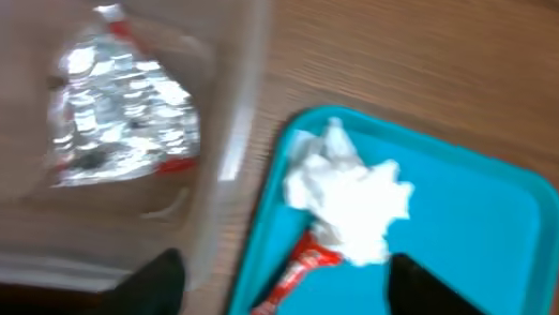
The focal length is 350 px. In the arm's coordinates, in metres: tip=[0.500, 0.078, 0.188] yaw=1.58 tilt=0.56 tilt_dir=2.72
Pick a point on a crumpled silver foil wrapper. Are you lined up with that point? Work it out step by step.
Crumpled silver foil wrapper: at (120, 124)
Going straight down, the gripper lands at: (225, 195)
Gap right in the picture ≈ -0.077 m
Gap up in the picture ≈ 0.053 m
Picture right, in the arm's axes = (cos(yaw), sin(yaw)) = (cos(1.58), sin(1.58)) = (-0.009, 1.000)
Picture up, in the arm's axes = (-sin(yaw), cos(yaw)) = (-1.000, -0.009)
Move = gap right × picture right + gap up × picture up = -0.077 × (-0.009, 1.000) + 0.053 × (-1.000, -0.009) = (-0.052, -0.077) m
Target = tip + move = (0.500, 0.078) + (-0.052, -0.077) = (0.448, 0.001) m
Length of the move = √((-0.052)² + (-0.077)²) = 0.093 m
Lined up (within 0.02 m)? 0.093 ≥ 0.02, so no
